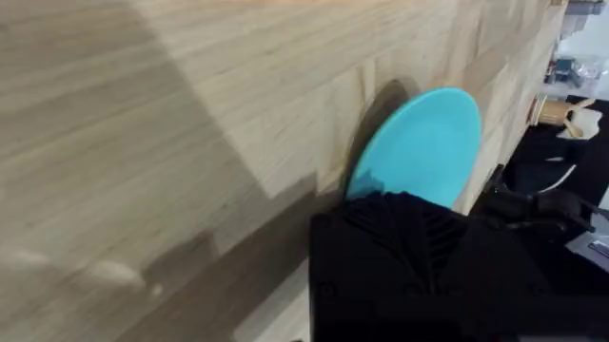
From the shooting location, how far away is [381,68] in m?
0.183

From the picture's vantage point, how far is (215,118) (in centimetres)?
10.7

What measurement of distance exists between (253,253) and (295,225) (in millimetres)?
27

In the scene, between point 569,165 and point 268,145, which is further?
point 569,165

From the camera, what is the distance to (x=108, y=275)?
0.310ft

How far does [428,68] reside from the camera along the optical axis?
0.776 feet

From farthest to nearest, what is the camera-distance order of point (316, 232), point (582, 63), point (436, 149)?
point (582, 63) → point (436, 149) → point (316, 232)

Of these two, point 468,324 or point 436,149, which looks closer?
point 468,324

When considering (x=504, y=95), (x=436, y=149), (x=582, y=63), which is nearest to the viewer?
(x=436, y=149)

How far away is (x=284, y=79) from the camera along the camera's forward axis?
127mm

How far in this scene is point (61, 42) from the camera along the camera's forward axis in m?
0.071

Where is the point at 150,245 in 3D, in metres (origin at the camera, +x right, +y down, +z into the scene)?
(-0.045, 0.021, 0.102)

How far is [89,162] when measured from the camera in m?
0.082

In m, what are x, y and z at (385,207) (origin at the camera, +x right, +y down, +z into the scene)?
(0.042, 0.017, 0.173)

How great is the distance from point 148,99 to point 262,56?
1.64 inches

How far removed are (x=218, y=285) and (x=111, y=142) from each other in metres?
0.070

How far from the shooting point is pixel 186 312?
122mm

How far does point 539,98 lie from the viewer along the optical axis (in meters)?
0.878

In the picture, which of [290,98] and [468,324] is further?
[290,98]

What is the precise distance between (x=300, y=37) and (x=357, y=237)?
8.5 centimetres

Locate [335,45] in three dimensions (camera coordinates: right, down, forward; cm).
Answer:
(1.4, -5.4, 14.5)

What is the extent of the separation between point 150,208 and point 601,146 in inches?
84.51

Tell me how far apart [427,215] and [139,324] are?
12.8 cm
